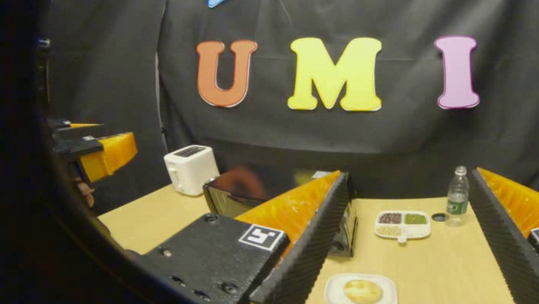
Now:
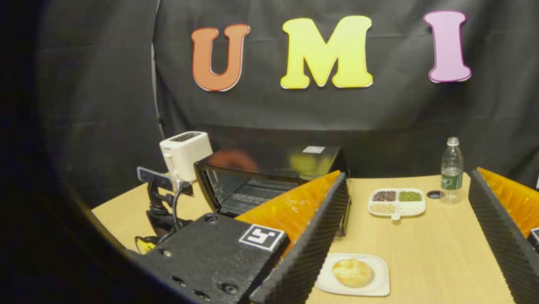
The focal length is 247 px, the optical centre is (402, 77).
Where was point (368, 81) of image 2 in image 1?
[377, 105]
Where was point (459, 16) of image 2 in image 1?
[470, 42]
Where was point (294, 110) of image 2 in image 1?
[301, 130]
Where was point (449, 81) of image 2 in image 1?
[457, 107]
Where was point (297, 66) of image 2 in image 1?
[305, 86]
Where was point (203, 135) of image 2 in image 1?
[208, 150]
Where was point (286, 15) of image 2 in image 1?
[295, 33]
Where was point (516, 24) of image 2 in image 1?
[526, 49]
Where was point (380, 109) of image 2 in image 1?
[387, 133]
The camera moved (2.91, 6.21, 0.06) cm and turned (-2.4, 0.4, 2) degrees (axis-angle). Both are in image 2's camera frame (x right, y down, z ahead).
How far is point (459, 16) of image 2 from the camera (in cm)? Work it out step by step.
Match in image 1: (470, 42)
Lens distortion: too large to triangulate
Depth ≈ 94.0 cm
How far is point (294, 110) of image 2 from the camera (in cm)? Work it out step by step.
Match in image 1: (301, 130)
Lens distortion: too large to triangulate
Depth ≈ 85.3 cm
